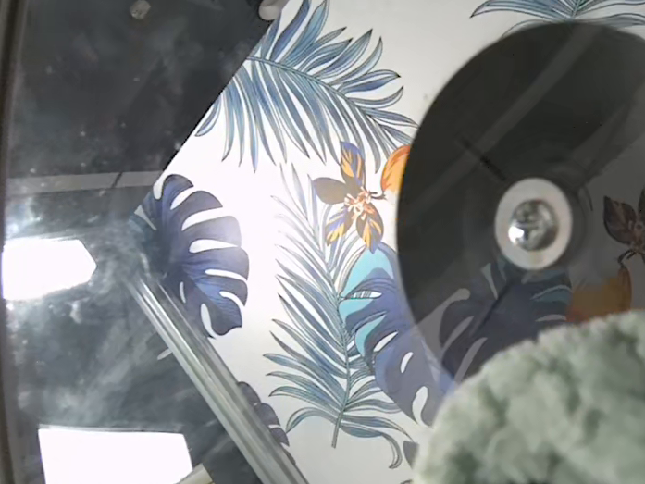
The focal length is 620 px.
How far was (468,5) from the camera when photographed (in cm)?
66.2

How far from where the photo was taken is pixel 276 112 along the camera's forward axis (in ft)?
2.676

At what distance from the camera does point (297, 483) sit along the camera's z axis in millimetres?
859

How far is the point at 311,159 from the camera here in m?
0.797

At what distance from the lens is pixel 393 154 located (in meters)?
0.735

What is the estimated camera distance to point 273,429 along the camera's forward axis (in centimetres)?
88.3

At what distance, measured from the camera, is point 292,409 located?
863 millimetres

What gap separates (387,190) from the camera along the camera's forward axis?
2.440ft
